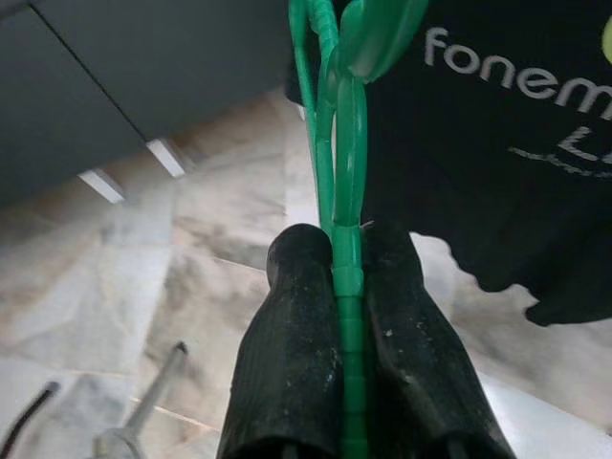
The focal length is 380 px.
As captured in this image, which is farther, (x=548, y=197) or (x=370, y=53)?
(x=548, y=197)

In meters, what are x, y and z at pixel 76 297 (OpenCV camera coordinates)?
(-0.566, 0.164, 0.935)

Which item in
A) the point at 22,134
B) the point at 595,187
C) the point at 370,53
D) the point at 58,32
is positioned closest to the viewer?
the point at 370,53

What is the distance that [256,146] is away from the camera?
105.1cm

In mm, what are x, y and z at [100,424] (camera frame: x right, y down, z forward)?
(-420, 395, 777)

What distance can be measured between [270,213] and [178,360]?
388 mm

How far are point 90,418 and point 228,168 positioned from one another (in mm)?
654

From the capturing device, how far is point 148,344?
2.750 feet

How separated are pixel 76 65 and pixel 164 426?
68.2 cm

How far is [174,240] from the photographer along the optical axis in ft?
3.14

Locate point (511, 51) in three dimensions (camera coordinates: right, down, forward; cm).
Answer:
(11.5, -10.1, 21.2)

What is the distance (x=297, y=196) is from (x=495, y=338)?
20.73 inches

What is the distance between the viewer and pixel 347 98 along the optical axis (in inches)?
3.11

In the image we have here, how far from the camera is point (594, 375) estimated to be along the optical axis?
612 millimetres

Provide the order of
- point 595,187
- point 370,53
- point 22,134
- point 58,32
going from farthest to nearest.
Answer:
1. point 22,134
2. point 58,32
3. point 595,187
4. point 370,53

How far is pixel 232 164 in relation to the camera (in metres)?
1.04

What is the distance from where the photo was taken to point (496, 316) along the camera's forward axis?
688mm

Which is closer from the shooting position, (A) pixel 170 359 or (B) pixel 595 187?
(B) pixel 595 187

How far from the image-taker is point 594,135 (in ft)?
0.81

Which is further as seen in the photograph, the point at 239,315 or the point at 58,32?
the point at 239,315

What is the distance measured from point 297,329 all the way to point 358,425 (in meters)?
0.02

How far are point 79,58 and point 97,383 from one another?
0.65m

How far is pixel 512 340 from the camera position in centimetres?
66.4
